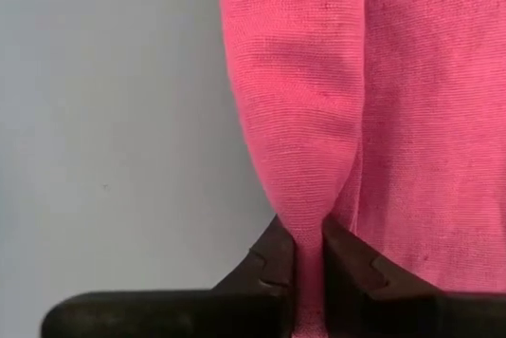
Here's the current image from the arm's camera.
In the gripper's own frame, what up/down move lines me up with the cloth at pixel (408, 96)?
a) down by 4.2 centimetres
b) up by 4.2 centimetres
b
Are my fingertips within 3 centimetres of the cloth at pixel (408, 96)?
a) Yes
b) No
b
